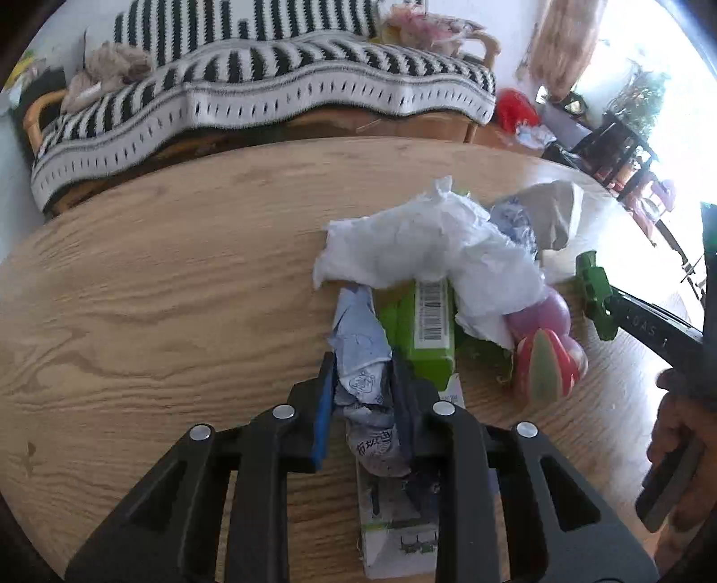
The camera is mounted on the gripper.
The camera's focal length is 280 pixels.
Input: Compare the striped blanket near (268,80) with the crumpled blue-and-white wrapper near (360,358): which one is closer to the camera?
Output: The crumpled blue-and-white wrapper.
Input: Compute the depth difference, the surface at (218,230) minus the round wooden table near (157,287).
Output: Approx. 32 millimetres.
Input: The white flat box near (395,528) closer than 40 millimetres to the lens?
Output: No.
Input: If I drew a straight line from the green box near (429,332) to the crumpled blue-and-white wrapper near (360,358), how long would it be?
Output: Approx. 38 millimetres.
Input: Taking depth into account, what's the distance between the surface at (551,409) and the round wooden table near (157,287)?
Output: Approx. 277 millimetres.
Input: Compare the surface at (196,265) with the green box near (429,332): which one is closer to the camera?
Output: The green box near (429,332).
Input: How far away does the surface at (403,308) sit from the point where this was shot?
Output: Approx. 142 millimetres.
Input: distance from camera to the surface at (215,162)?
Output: Approx. 234 millimetres.
